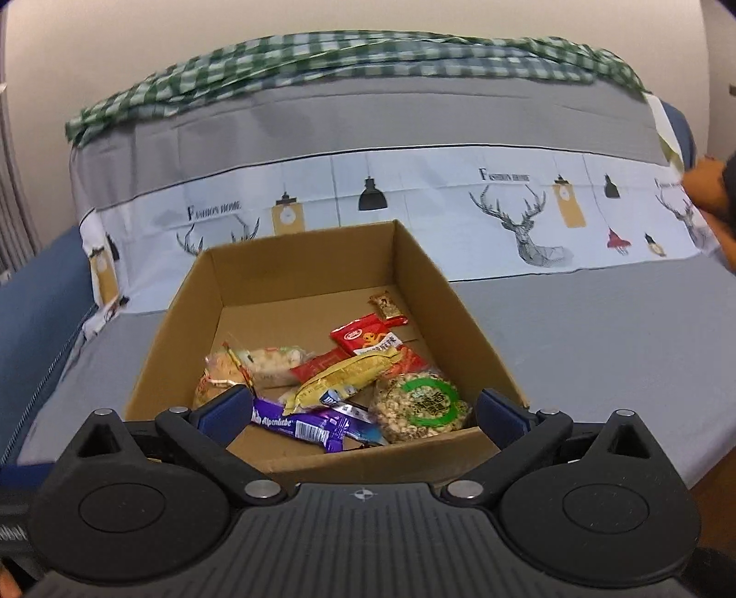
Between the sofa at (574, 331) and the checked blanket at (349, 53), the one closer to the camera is the sofa.
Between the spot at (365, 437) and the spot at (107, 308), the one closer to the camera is the spot at (365, 437).
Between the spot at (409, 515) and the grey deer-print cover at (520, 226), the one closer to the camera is the spot at (409, 515).
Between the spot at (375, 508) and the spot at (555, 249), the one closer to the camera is the spot at (375, 508).
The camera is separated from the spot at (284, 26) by 0.63 meters.
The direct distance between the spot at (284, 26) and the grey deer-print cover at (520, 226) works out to 0.75 meters.
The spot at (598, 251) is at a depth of 0.61 meters.
